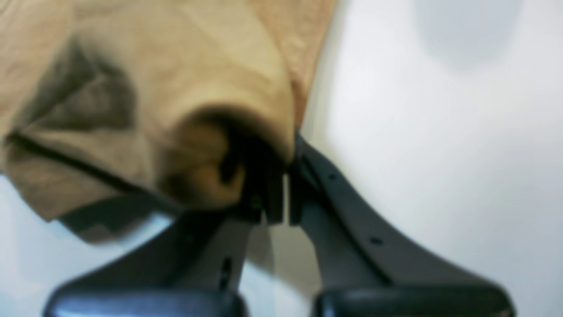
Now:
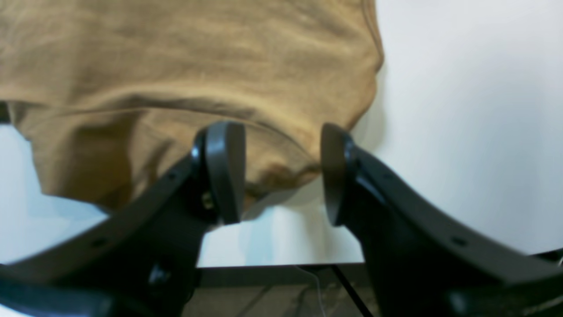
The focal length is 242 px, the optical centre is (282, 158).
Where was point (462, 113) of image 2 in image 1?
[559, 273]
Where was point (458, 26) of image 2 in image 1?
[539, 164]
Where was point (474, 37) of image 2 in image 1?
[562, 176]
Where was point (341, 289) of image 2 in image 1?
out of view
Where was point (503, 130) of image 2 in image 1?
out of view
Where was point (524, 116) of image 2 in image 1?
out of view
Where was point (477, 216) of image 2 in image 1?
out of view
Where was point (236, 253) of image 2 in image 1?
out of view
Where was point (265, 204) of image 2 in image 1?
out of view
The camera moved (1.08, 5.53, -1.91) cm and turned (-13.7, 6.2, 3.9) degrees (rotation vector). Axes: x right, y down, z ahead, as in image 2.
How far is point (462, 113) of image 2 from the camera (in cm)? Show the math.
Match in image 1: (559, 273)
Lens distortion: too large to triangulate
Depth by eye ≈ 18.6 cm
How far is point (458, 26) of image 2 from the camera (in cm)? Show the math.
Match in image 1: (539, 164)
Lens distortion: small
Without the rotation = (539, 164) rotated by (13.7, -6.2, -3.9) degrees = (493, 92)
Shift in y = 92 - 26 = 66 px
Pixels from centre = 92 - 158 = -66 px
Depth = (focal length × move down - pixels from centre × move ahead) / shift = (242 × 5.53 - (-66) × (-1.91)) / 66 = (1338.26 - 126.06) / 66 = 1212.2 / 66 = 18.4 cm
